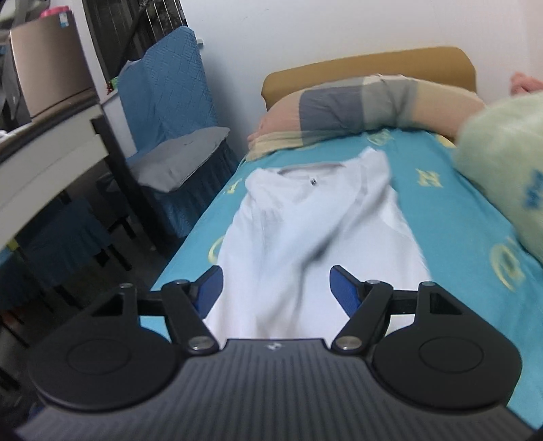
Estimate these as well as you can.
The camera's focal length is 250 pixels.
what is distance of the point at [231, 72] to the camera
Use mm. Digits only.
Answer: 1038
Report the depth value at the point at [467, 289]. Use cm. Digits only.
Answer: 21
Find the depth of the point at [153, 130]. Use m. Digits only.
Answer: 1.21
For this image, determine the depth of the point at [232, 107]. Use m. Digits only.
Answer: 1.14
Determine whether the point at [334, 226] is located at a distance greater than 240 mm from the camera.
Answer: yes
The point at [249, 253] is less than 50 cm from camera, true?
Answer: yes
